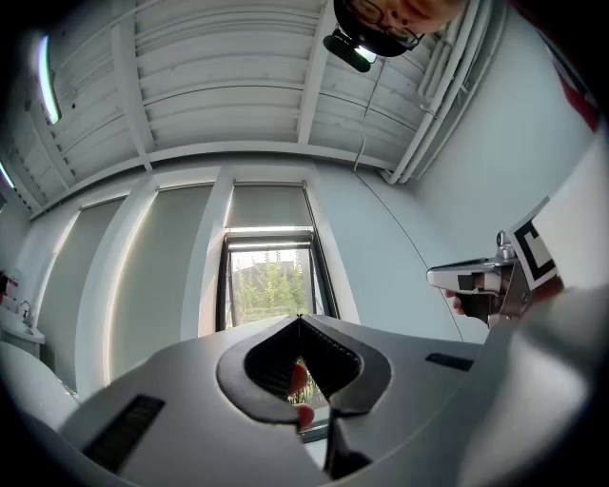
Prompt: Along the viewing direction, how far away is point (215, 132)? Answer in centimeters.
Response: 107.8 cm

Prompt: What's the 3D distance point (280, 158) to point (177, 310)? Answer in centimeters.
Response: 156.9 cm

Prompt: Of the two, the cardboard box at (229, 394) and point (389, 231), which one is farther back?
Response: I can't tell, because I don't see any cardboard box.

